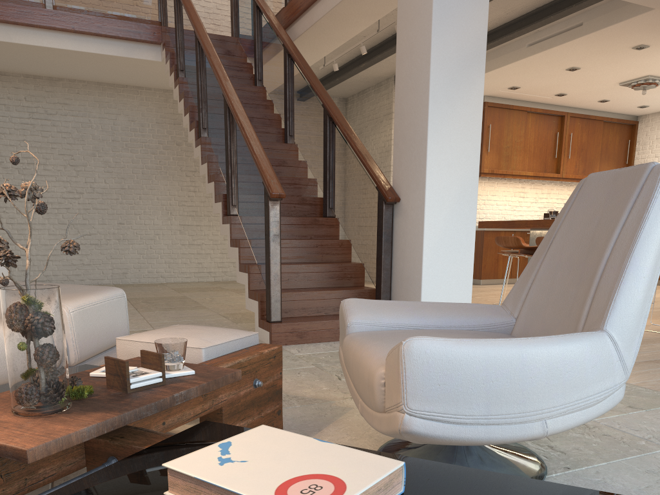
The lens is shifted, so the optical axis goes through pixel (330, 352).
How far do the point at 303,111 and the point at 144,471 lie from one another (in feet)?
16.8

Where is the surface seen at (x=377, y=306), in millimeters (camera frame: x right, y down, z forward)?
(188, -182, 2231)

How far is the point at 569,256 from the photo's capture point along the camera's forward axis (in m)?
1.92

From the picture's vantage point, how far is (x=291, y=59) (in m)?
5.63

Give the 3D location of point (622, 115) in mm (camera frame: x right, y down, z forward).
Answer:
(5003, -4051, 9596)

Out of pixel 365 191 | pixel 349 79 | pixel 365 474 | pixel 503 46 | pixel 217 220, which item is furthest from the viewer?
pixel 217 220

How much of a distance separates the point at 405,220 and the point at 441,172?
42cm

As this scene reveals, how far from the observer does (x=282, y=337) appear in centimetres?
397

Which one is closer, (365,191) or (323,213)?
(365,191)

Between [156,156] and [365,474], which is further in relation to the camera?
[156,156]

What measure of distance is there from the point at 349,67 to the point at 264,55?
173 centimetres

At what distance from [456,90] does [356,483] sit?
11.8ft

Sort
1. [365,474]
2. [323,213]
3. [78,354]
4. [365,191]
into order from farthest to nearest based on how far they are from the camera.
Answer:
[323,213] → [365,191] → [78,354] → [365,474]

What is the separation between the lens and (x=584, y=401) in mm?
1520

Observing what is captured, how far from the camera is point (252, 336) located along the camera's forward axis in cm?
216

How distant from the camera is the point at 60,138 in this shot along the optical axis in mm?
7917

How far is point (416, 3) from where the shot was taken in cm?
375

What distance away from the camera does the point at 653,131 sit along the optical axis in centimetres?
951

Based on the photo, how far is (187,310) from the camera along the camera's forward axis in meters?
5.77

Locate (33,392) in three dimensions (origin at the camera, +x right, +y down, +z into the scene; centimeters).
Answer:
(-63, 9, 120)

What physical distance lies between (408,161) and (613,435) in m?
2.49

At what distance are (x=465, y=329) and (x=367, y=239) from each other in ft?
8.19
